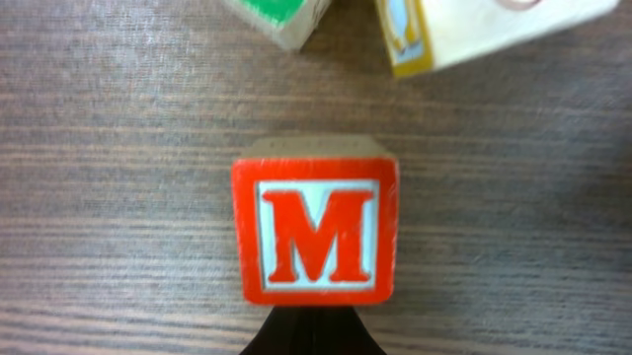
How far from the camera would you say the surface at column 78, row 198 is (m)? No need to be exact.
0.09 m
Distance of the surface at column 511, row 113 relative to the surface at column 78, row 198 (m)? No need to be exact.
0.12 m
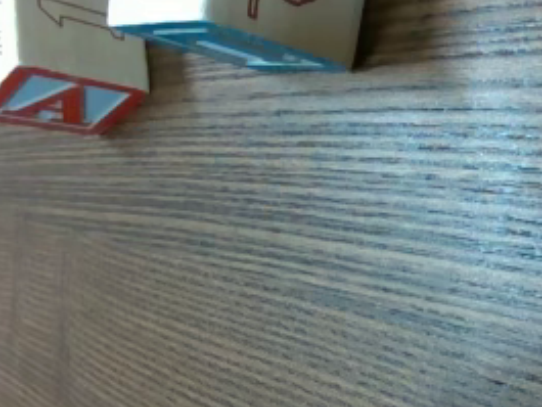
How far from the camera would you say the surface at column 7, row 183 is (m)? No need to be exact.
0.23 m
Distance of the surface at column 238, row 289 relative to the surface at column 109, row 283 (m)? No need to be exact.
0.05 m
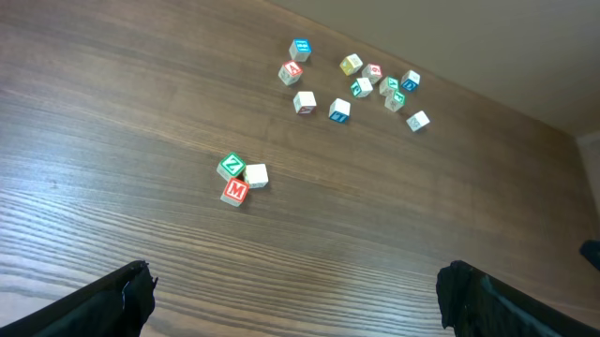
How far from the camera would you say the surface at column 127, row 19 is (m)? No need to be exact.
0.51 m
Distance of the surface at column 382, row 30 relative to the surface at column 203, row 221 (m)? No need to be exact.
0.56 m
